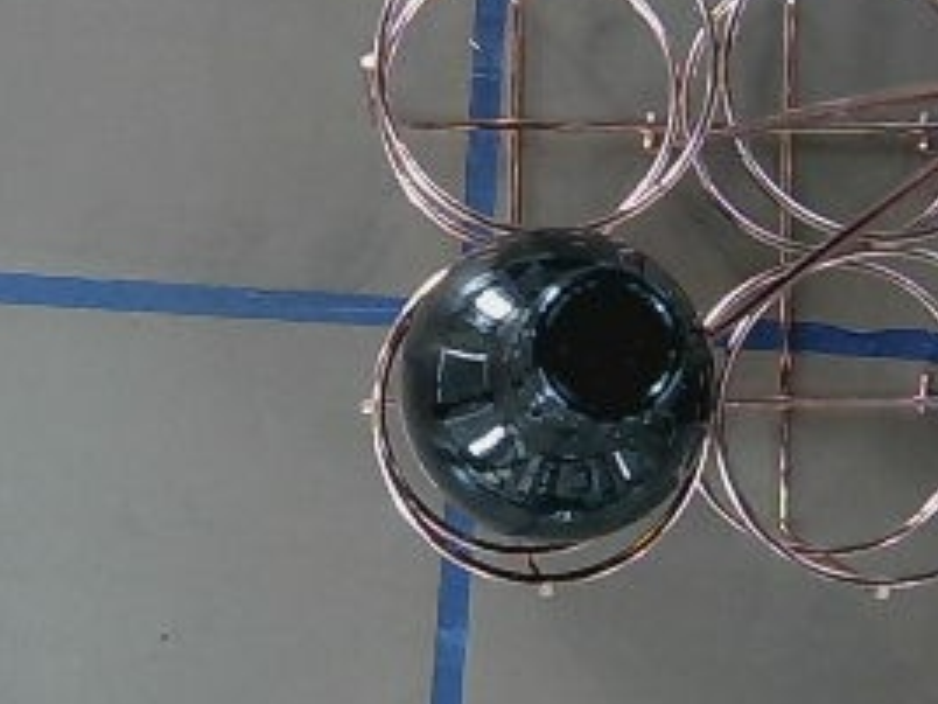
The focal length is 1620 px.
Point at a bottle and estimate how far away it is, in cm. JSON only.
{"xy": [558, 369], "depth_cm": 26.7}
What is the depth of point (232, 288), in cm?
51.8
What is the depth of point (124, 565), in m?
0.52
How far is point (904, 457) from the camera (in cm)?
52.1
